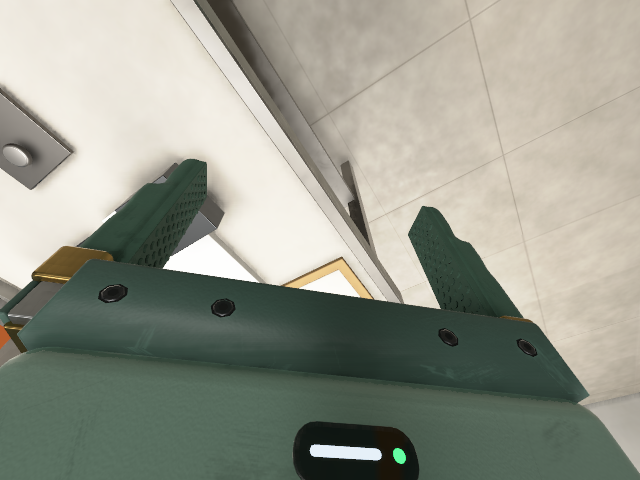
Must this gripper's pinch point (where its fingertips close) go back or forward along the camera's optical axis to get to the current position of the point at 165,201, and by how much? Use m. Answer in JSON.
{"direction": "back", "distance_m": 0.047}

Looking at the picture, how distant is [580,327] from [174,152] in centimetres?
288.7

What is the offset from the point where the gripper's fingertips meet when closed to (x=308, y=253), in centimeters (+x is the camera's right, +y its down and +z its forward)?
(-2.2, 4.8, 44.2)

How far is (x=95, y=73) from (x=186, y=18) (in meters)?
0.158

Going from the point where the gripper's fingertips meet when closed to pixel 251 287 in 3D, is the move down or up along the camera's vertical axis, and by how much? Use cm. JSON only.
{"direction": "down", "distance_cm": 3.1}

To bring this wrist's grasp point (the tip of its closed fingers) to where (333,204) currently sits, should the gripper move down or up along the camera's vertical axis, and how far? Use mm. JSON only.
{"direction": "up", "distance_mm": 43}

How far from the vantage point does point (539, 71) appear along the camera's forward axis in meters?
1.149

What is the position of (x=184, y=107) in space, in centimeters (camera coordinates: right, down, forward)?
(-20.0, -19.5, 42.4)

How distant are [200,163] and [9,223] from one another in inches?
26.12

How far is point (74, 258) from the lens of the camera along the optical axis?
7.1 cm

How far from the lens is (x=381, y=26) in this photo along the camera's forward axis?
3.459ft

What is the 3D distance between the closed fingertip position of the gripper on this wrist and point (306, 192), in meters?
0.365

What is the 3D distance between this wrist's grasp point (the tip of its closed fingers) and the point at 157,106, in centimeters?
40.1

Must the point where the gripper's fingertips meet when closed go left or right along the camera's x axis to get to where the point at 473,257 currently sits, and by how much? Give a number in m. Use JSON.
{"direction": "right", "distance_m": 0.067}

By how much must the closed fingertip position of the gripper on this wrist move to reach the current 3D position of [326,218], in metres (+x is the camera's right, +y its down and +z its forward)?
(0.014, -0.020, 0.392)

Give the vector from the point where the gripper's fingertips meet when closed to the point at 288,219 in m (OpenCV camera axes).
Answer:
(-0.058, -0.018, 0.392)

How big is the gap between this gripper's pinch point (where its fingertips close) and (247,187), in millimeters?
379

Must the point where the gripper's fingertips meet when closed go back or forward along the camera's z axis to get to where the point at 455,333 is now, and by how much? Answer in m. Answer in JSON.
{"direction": "back", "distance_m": 0.084}

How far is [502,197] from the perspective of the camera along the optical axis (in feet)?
4.880

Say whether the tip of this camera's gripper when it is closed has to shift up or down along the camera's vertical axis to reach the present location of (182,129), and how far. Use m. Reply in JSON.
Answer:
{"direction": "up", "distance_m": 0.150}
